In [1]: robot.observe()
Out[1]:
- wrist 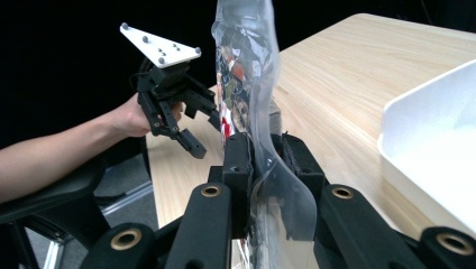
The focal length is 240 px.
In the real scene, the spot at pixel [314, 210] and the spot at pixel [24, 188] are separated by 49.2 cm, point to point.
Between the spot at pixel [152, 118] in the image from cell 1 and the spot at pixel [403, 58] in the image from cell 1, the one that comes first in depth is the spot at pixel [152, 118] in the image from cell 1.
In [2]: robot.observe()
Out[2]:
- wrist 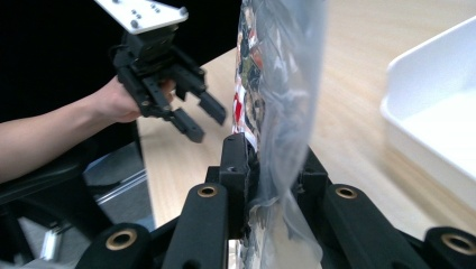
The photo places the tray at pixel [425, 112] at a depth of 26.9 cm.
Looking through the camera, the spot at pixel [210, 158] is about 34.3 cm away.
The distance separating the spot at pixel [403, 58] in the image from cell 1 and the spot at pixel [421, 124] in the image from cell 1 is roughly 21.6 cm.
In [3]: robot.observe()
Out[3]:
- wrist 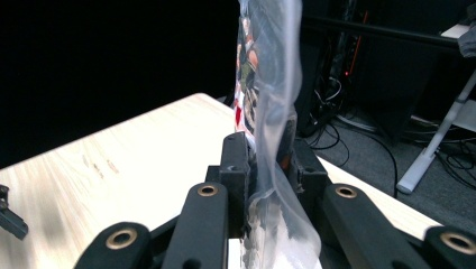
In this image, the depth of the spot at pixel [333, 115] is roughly 166.1 cm.
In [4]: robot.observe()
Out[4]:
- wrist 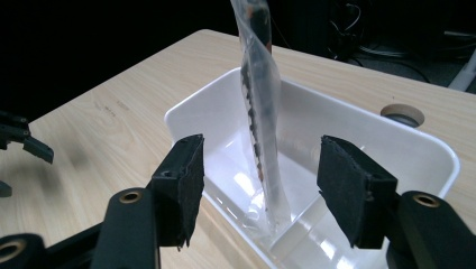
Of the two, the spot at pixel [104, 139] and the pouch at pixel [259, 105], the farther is the spot at pixel [104, 139].
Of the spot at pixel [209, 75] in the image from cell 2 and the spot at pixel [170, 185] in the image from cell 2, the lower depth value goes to the spot at pixel [170, 185] in the image from cell 2.
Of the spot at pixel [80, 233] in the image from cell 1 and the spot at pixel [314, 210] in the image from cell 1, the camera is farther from the spot at pixel [80, 233] in the image from cell 1.
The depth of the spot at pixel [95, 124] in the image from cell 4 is 44.9 cm.
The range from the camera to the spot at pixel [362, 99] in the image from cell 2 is 32.2 cm.
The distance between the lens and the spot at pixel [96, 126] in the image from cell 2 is 38.3 cm.
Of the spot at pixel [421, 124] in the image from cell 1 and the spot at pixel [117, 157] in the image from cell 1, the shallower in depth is the spot at pixel [421, 124] in the image from cell 1.
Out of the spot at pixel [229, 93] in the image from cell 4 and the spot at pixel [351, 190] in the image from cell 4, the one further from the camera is the spot at pixel [229, 93] in the image from cell 4.
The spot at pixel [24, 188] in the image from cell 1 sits 39.3 cm from the camera.
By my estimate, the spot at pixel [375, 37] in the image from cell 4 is 161.2 cm from the camera.
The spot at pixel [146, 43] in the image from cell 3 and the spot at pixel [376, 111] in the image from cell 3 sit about 138.1 cm from each other.
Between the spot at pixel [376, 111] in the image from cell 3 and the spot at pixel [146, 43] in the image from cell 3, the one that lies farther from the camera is the spot at pixel [376, 111] in the image from cell 3.
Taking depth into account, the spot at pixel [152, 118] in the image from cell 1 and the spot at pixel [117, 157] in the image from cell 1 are 118.7 cm apart.
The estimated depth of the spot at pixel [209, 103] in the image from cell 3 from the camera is 65.4 cm.
